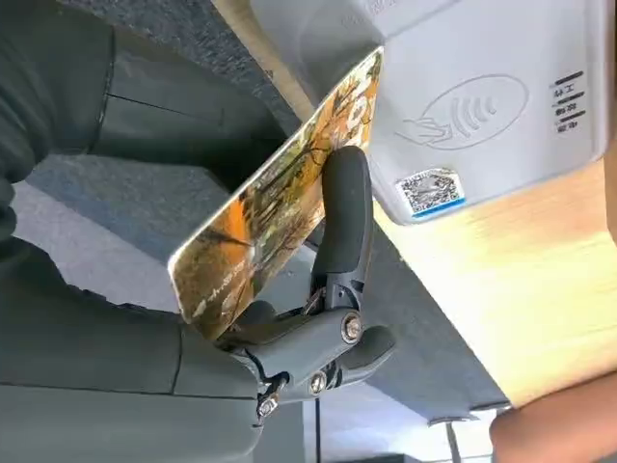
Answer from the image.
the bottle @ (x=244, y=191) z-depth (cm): bottle not found
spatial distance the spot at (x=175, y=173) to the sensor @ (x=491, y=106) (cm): 115.1
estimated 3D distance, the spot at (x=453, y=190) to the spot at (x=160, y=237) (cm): 137.9
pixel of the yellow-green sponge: no yellow-green sponge in view
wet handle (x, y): wet handle not found
